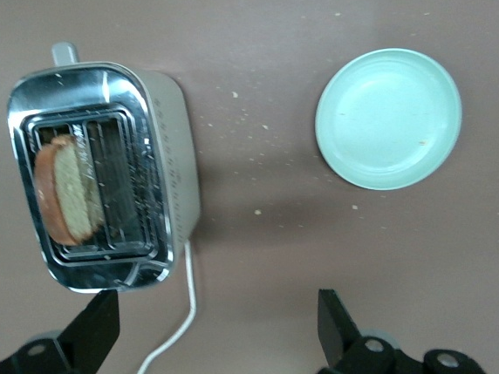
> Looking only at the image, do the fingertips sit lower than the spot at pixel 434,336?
No.
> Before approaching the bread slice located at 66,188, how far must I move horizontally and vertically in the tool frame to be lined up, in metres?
The gripper should go 0.156 metres to the left and 0.029 metres up.
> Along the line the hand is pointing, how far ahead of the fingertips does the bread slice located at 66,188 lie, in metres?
0.158 metres forward.
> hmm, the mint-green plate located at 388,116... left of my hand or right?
For the mint-green plate located at 388,116, it's right.
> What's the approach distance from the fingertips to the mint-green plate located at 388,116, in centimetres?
Still 33.7 centimetres.
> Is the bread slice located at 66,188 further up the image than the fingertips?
Yes.
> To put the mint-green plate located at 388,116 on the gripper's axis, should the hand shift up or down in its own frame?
It's up in the gripper's frame.
